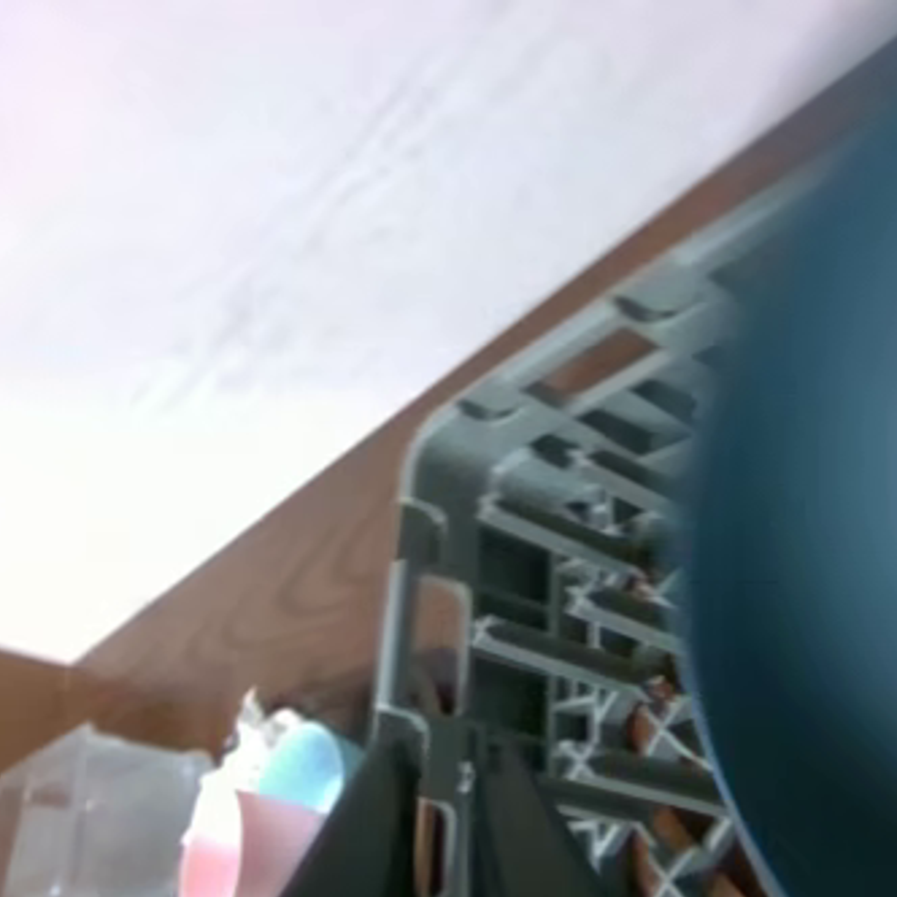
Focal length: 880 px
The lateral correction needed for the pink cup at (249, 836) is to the left.
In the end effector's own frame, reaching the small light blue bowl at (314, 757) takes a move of 66 millimetres left, 284 millimetres down and 323 millimetres forward.
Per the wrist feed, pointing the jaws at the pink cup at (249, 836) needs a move down.
